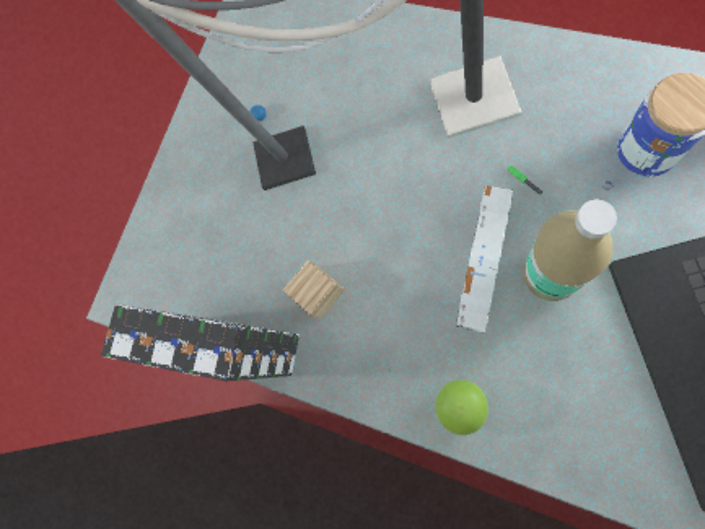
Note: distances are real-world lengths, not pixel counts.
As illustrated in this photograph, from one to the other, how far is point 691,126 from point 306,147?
52.2 cm

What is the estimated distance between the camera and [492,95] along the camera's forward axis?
2.502 ft

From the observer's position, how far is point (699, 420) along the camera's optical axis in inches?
25.00

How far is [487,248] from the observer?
2.296ft

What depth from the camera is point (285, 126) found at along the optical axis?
33.52 inches

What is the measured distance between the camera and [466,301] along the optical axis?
2.280 feet

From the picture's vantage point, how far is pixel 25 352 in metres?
1.957

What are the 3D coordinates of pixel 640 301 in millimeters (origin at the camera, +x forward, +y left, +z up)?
(671, -375, -48)

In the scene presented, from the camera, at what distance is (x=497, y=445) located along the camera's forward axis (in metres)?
0.696

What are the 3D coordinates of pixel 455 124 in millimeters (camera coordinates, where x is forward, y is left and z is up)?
(769, -154, 211)

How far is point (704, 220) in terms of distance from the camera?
679 millimetres

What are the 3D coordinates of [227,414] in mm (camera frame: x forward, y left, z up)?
(1456, 330, -392)

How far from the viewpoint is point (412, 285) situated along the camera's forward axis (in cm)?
75.8
